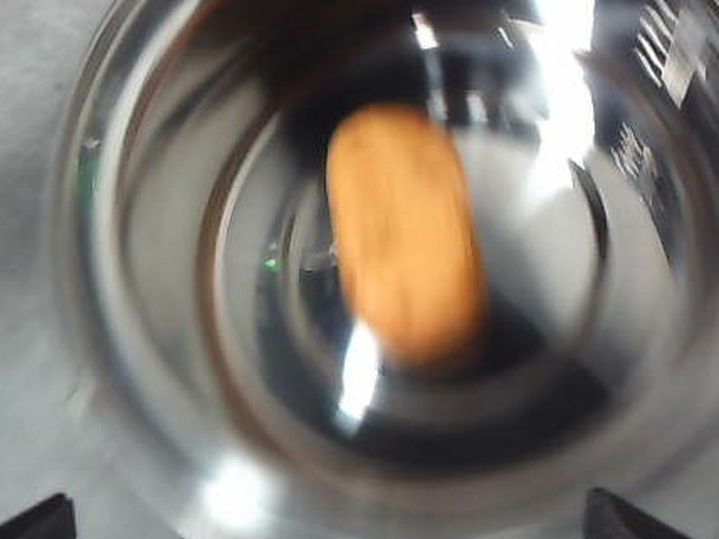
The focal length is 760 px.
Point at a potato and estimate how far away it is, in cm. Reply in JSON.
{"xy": [409, 235], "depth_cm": 25.6}
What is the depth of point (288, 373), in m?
0.298
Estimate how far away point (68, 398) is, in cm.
38.1
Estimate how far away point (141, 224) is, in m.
0.266
